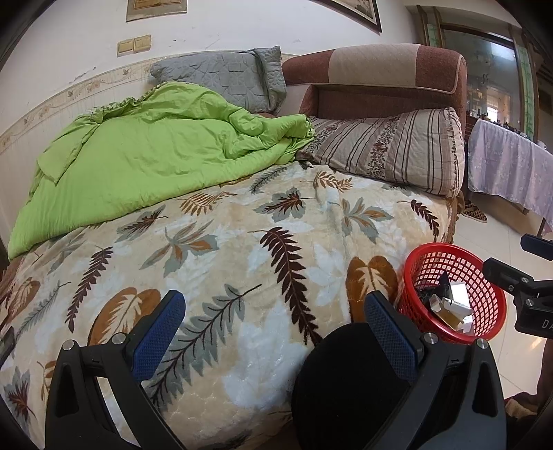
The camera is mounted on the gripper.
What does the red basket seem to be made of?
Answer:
Probably plastic
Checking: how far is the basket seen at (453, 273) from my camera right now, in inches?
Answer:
The camera's distance to the basket seen at (453, 273) comes out to 11.8 inches.
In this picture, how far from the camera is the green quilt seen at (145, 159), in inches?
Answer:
The green quilt seen at (145, 159) sits 22.9 inches from the camera.
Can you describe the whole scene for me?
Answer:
A bed with a leaf-patterned cover fills much of the view, with a bright green quilt and some pillows on it. A red basket holding a few items sits to the right, near a table with a pale cloth. Dark gripper parts with blue-grey pads show in the foreground.
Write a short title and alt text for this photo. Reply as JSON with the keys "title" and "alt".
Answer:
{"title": "Bed with a leaf-patterned cover", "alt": "A bed with a leaf-patterned cover, a bright green quilt and pillows, with a red basket beside it and dark gripper parts in the foreground."}
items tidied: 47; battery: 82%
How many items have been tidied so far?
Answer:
47 items
